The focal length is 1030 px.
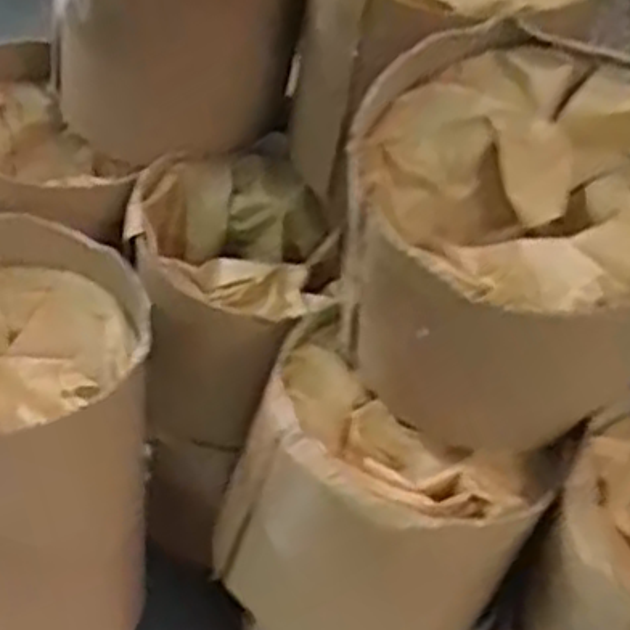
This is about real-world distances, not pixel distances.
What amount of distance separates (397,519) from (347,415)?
0.054 metres

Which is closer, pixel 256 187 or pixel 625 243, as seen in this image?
pixel 625 243

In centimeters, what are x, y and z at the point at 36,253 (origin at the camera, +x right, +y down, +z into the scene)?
(-12.3, -2.8, 44.5)

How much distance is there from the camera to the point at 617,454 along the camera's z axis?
398mm

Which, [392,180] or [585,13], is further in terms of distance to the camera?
[585,13]

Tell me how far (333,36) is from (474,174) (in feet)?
0.335

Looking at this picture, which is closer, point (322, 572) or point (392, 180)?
point (392, 180)

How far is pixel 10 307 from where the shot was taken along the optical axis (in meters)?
0.439

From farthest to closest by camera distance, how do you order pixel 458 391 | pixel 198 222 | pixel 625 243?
pixel 198 222 > pixel 458 391 > pixel 625 243

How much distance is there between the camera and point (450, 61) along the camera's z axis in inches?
14.71

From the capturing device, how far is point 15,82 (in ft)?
1.730

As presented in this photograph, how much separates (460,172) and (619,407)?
111 millimetres

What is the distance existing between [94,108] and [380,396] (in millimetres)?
208

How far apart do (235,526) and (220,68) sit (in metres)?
0.207

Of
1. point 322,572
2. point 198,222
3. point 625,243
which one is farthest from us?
point 198,222

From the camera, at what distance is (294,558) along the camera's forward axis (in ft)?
1.440

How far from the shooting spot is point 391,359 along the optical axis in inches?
15.55

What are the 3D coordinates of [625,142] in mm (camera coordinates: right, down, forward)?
(107, -60, 379)

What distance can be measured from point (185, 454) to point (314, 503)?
0.123 metres

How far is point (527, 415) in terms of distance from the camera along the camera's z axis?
0.386 meters

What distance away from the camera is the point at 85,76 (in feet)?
1.579

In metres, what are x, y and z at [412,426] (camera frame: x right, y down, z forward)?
(0.037, 0.044, 0.412)

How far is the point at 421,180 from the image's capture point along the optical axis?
0.368 meters
